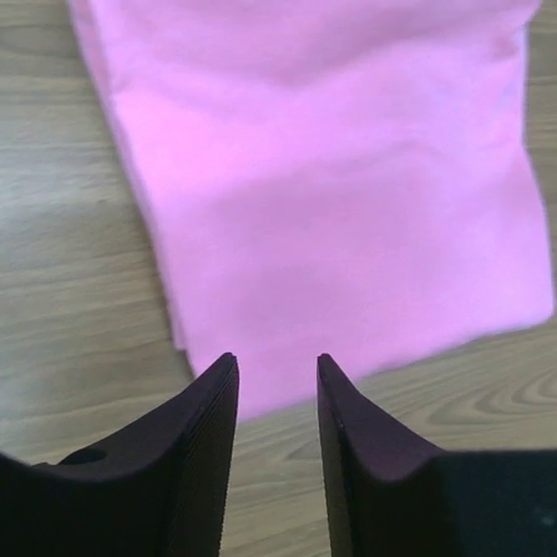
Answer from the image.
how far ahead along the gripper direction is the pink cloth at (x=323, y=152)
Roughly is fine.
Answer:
5 inches
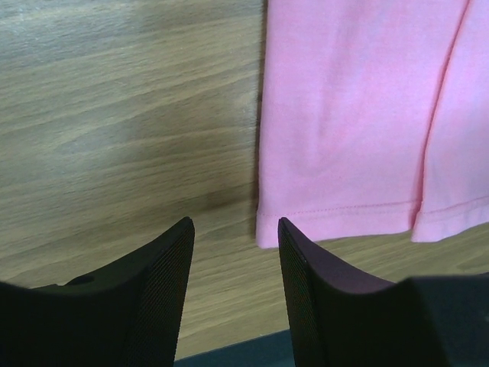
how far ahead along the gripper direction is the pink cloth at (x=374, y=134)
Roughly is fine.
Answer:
2 inches
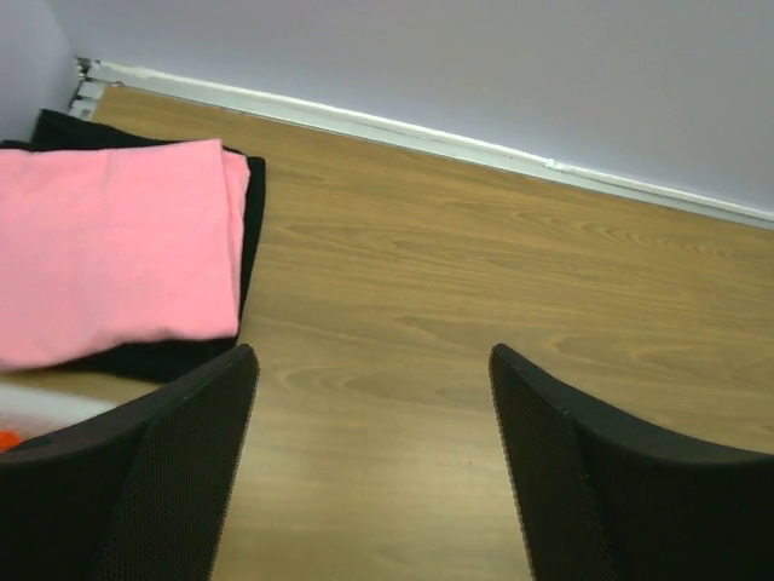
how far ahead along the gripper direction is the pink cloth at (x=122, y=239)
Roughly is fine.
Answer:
9 inches
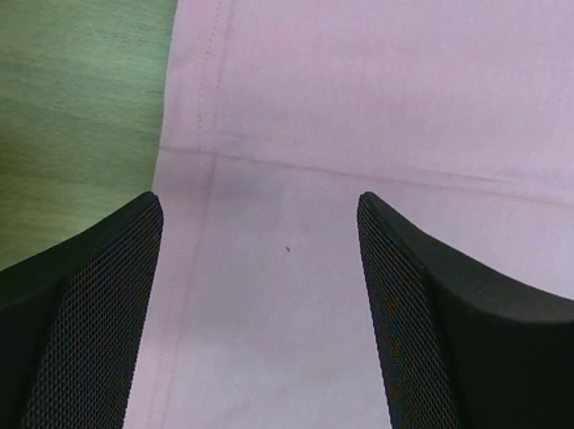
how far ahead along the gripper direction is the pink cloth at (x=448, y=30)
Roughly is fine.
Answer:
4 inches
